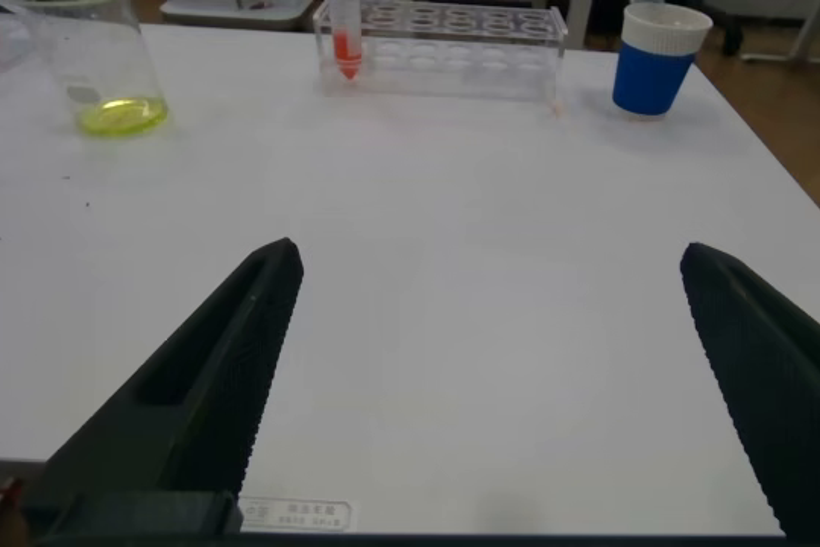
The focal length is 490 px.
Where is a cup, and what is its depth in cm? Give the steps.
Location: (665, 29)
Endpoints: (618, 55), (690, 65)
Apparent size = √((690 − 618)² + (65 − 55)²) = 73 px
Real size ≈ 6.6 cm
Depth = focal length × real size ÷ apparent size = 490 × 6.6 ÷ 73 = 44.3 cm
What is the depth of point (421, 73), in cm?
51.5
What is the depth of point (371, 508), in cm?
21.5
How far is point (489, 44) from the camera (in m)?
0.485
